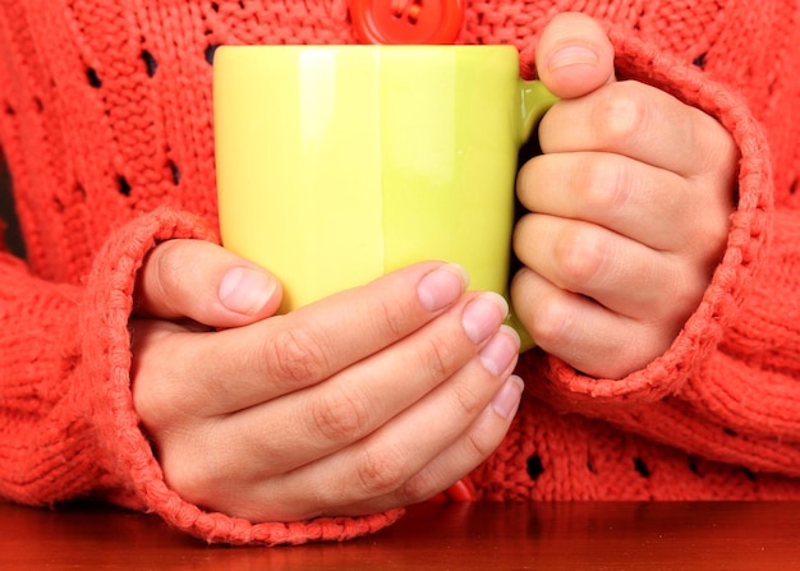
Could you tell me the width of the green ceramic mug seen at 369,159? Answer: 8.5 cm
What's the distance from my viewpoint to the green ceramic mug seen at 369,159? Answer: 46.2 cm
